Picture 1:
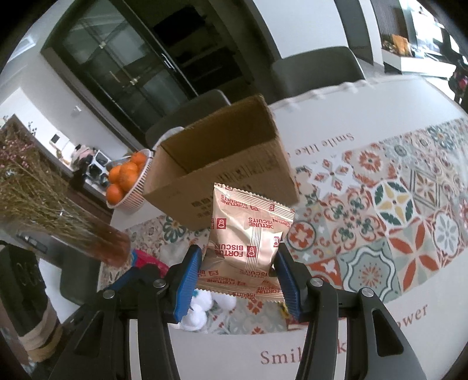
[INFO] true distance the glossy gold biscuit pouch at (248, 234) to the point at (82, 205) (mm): 2201
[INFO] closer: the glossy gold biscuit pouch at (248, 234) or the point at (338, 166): glossy gold biscuit pouch at (248, 234)
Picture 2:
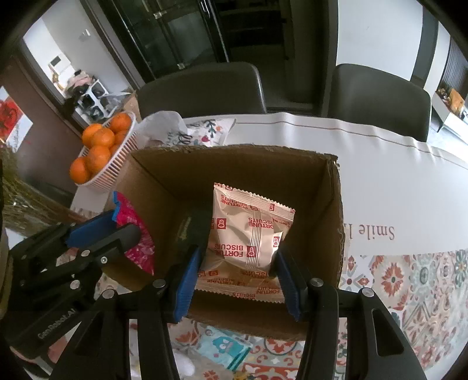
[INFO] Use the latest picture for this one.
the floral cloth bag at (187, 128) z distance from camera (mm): 304
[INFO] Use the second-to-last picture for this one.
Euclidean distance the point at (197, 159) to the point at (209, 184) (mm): 169
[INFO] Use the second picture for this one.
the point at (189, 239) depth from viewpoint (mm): 288
